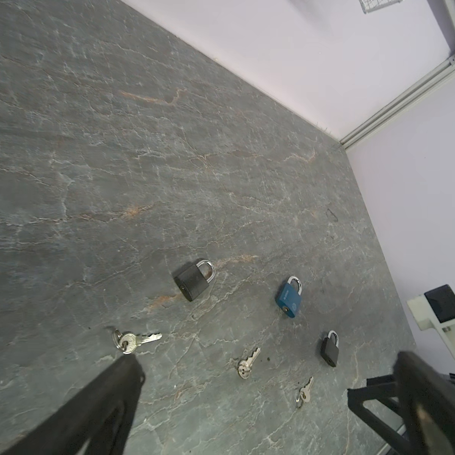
[request] To tow the small key at (304, 394) toward the nearer side edge of the picture, do you pull it right?
[reply] yes
[request] Suppose a toss meant for the small key at (304, 394) hit the small black padlock at (190, 280) instead. Did it go wide to the left or right of the target, as seen by the camera?
[reply] left
[request] If the image is turned a quarter turn clockwise, does the blue padlock at (289, 297) end up higher or lower than the small black padlock at (190, 280)?
[reply] lower
[request] Would an arrow drawn from the gripper pointing away from the blue padlock at (289, 297) aim to the right or left?
[reply] left
